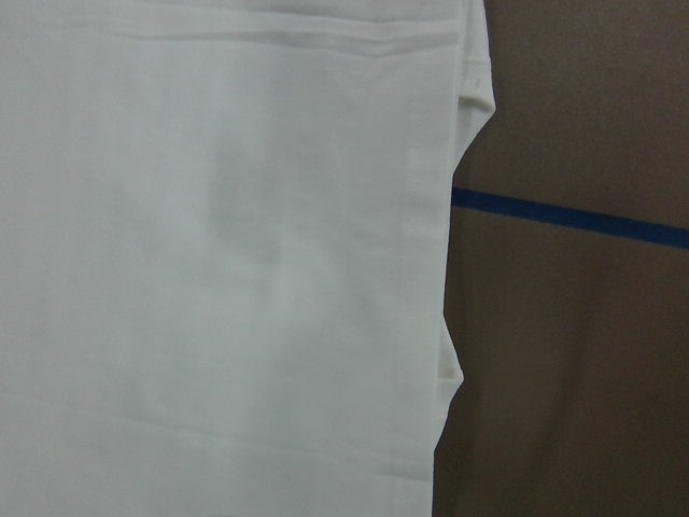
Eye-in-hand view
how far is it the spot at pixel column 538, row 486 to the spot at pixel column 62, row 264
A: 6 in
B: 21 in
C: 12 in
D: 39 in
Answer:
C
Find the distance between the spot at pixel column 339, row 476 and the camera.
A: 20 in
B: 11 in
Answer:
B
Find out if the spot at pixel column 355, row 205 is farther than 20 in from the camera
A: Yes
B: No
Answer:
B
